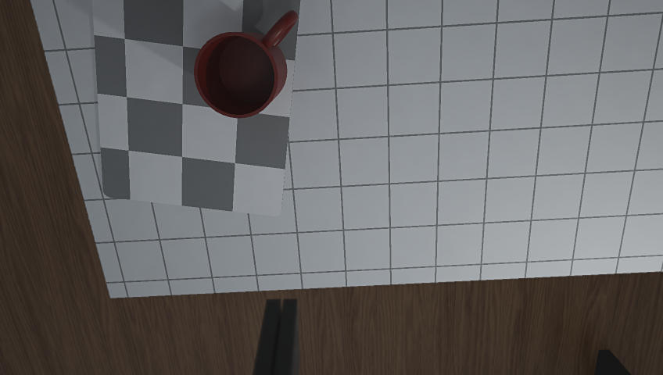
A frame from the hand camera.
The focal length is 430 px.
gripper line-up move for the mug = 0.067 m left, 0.032 m up
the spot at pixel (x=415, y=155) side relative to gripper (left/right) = right
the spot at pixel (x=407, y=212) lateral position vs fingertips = 0.110 m right
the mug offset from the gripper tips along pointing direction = 0.355 m
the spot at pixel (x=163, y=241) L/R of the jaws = left
